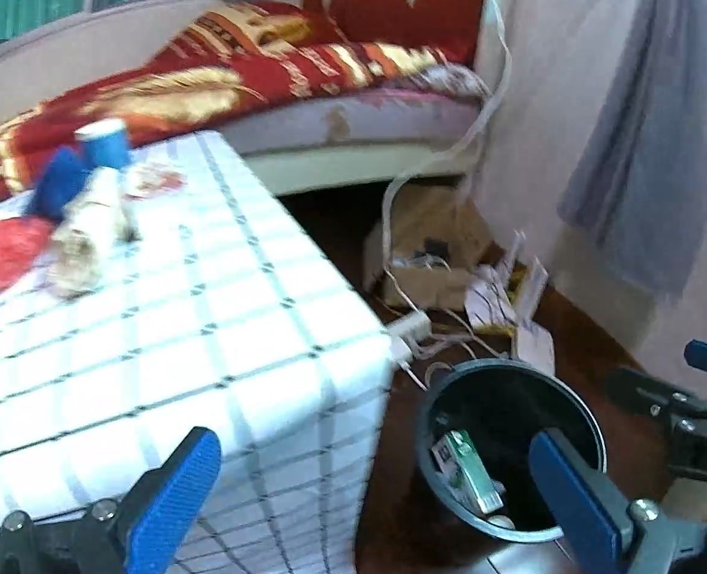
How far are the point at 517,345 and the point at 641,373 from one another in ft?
2.159

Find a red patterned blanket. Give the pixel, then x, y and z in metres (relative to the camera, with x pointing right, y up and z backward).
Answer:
(273,63), at (-0.158, 0.439, -0.621)

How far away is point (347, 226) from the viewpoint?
3.926ft

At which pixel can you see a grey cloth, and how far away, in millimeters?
(649, 112), 423 millimeters

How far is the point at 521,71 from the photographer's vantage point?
2.567ft

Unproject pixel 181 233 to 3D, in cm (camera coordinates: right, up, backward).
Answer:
(-13.7, 4.5, -27.3)

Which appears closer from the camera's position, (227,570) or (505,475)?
(227,570)

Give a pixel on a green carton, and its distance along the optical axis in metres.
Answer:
(464, 470), 0.458 metres

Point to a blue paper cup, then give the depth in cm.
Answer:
(107,142), 30.4 cm

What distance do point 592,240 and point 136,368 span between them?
29.86 inches

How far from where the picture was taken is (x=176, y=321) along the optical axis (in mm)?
192

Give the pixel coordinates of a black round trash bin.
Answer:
(437, 409)

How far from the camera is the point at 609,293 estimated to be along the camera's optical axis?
2.423 ft

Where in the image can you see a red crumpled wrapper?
(6, 251)

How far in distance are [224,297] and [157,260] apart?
0.254 feet

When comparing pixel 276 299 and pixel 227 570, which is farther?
pixel 227 570

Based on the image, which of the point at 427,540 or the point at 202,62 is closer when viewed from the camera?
the point at 427,540

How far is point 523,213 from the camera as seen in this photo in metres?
0.926

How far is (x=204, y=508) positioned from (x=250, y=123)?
0.637 m

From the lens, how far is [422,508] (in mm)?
510

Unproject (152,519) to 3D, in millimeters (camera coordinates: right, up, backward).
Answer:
(-48, -52, -64)

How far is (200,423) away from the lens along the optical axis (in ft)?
0.490

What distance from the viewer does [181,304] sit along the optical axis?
20.4 centimetres
